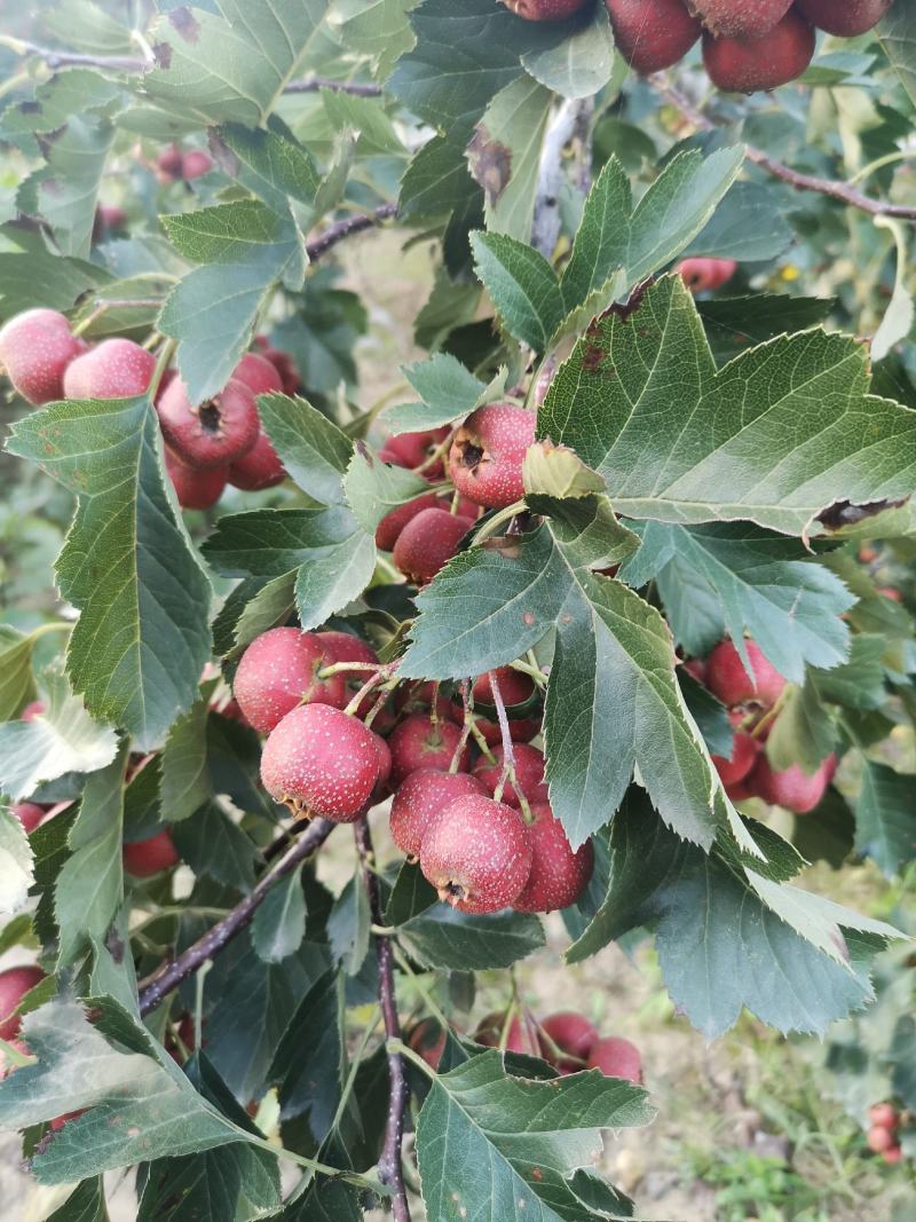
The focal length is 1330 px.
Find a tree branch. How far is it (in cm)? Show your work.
Location: (230, 922)
Edge pixels: (142, 1007), (332, 824)
Size in pixels = √((332 - 142)² + (1007 - 824)²) = 264 px
Real size ≈ 6.3 cm
Distance from the camera = focal length × real size / size in pixels = 1330 × 6.3 / 264 = 31.7 cm
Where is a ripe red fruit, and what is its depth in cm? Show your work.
Location: (322, 763)
Edge pixels: (270, 733), (371, 791)
Size in pixels = √((371 - 270)² + (791 - 733)²) = 116 px
Real size ≈ 2.2 cm
Distance from the camera = focal length × real size / size in pixels = 1330 × 2.2 / 116 = 25.2 cm
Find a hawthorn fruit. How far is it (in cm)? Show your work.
Location: (476, 854)
Edge pixels: (472, 795), (481, 912)
Size in pixels = √((481 - 472)² + (912 - 795)²) = 117 px
Real size ≈ 2.1 cm
Distance from the camera = focal length × real size / size in pixels = 1330 × 2.1 / 117 = 23.9 cm
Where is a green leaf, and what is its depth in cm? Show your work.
Location: (123, 564)
Edge pixels: (86, 402), (159, 740)
Size in pixels = √((159 - 86)² + (740 - 402)²) = 346 px
Real size ≈ 7.7 cm
Distance from the camera = focal length × real size / size in pixels = 1330 × 7.7 / 346 = 29.6 cm
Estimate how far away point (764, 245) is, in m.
0.33
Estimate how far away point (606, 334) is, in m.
0.23
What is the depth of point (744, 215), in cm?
33.5
